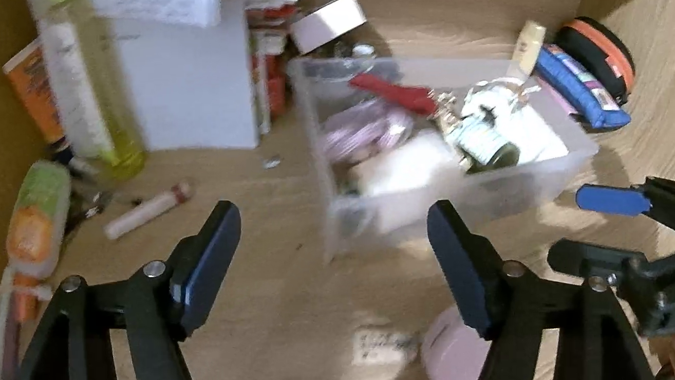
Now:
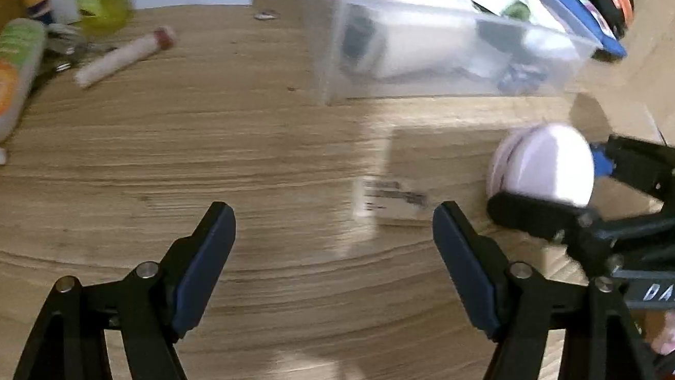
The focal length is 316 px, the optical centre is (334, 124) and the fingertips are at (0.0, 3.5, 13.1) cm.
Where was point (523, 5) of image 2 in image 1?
[512, 146]
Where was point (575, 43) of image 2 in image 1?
[567, 162]
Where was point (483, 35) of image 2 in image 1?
[473, 183]
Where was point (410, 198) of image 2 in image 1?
[402, 345]
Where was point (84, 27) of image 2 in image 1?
[104, 171]
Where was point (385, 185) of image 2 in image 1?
[380, 336]
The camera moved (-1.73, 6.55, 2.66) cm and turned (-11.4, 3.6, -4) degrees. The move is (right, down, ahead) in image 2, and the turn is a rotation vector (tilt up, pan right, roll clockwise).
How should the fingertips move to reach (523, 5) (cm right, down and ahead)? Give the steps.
In image 1: (512, 146)
Lens distortion: too large to triangulate
Depth by eye ≈ 18.2 cm
Right of the camera ≈ 13.3 cm
Down from the camera ≈ -8.3 cm
From the fingertips = (right, down, depth) − fingertips = (13.3, -8.3, 18.2) − (0.0, 3.5, 13.1) = (13.3, -11.8, 5.1) cm
Between the fingers? no
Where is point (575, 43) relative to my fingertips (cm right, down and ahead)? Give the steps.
In image 1: (567, 162)
Lens distortion: too large to triangulate
Depth by eye ≈ 19.6 cm
Right of the camera ≈ 19.6 cm
Down from the camera ≈ -6.5 cm
From the fingertips = (right, down, depth) − fingertips = (19.6, -6.5, 19.6) − (0.0, 3.5, 13.1) = (19.6, -10.0, 6.5) cm
Between the fingers? no
